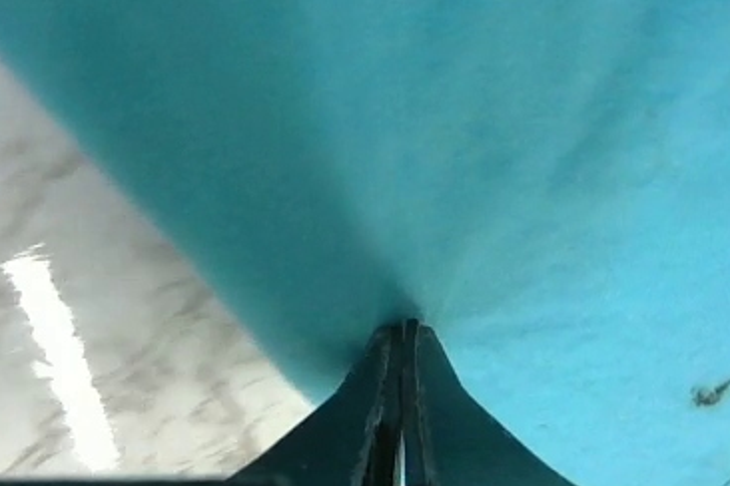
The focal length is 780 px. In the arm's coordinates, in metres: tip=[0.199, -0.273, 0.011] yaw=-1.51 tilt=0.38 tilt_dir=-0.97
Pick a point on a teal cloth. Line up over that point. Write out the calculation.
Teal cloth: at (625, 76)
Going straight down, the gripper lands at: (392, 332)
Error right in the image ≈ 0.043 m
Error up in the image ≈ 0.047 m
Image right, in the arm's axes = (cos(yaw), sin(yaw)) = (cos(-1.51), sin(-1.51)) = (0.061, -0.998)
Image up, in the arm's axes = (-sin(yaw), cos(yaw)) = (0.998, 0.061)
Move = error right × image right + error up × image up = 0.043 × (0.061, -0.998) + 0.047 × (0.998, 0.061) = (0.050, -0.040) m
New position = tip + move = (0.199, -0.273) + (0.050, -0.040) = (0.249, -0.313) m
Length of the move = √(0.050² + (-0.040)²) = 0.064 m
Lined up already (within 0.02 m)? 0.064 ≥ 0.02, so no
